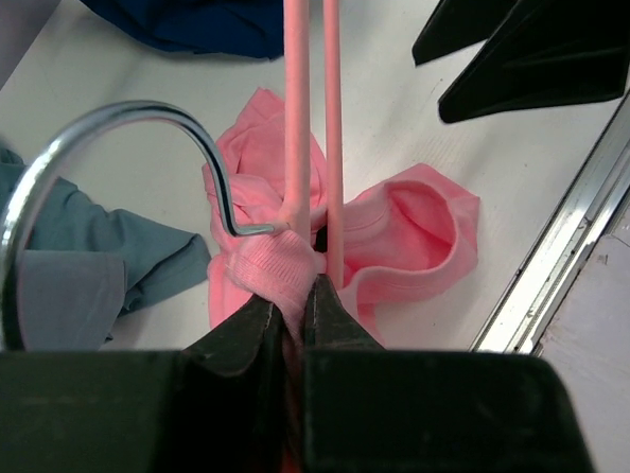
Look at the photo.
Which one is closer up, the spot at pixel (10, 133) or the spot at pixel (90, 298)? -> The spot at pixel (90, 298).
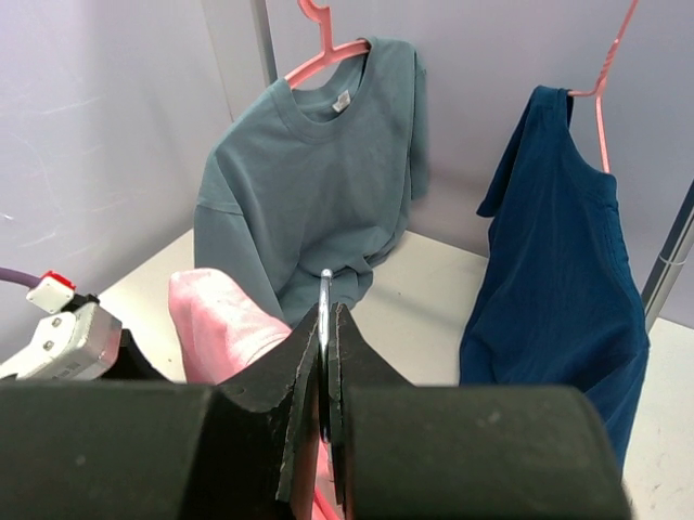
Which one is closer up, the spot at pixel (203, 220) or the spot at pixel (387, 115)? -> The spot at pixel (203, 220).
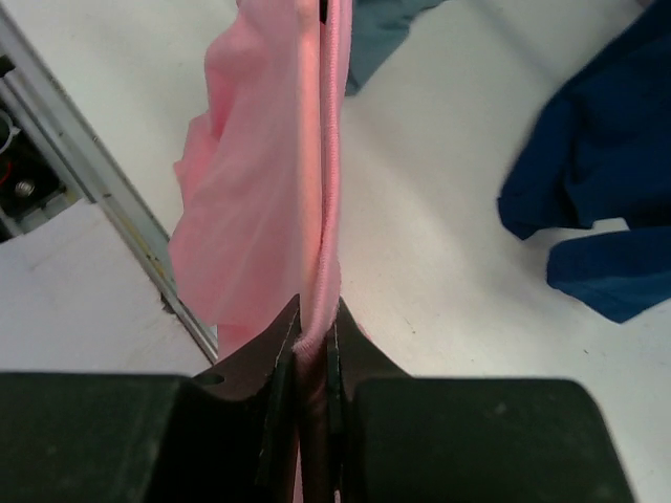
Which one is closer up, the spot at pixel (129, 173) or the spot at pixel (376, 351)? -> The spot at pixel (376, 351).
